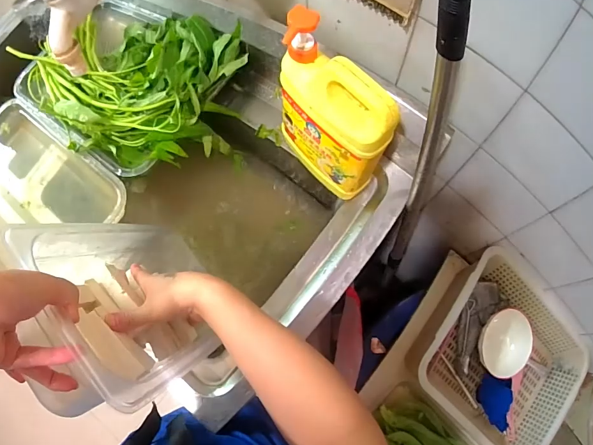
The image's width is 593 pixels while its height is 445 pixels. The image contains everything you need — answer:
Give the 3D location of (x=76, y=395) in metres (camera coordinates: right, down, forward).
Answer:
(-0.171, 0.143, 0.260)

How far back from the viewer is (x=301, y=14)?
0.36 meters

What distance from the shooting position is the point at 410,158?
0.55 metres

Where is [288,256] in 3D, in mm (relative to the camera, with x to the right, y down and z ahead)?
(-15, 58, 686)

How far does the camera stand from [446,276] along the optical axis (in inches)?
32.10

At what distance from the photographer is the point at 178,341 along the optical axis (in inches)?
17.45

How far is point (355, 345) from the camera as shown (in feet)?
2.29

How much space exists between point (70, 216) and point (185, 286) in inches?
12.07

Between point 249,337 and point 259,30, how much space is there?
1.377 ft

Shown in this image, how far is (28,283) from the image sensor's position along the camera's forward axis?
18.9 centimetres

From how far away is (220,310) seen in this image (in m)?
0.35

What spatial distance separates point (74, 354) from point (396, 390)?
0.68m

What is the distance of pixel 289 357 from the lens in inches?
13.11

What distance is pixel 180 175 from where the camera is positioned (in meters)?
0.71

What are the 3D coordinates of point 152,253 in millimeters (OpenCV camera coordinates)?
(-199, 42, 517)
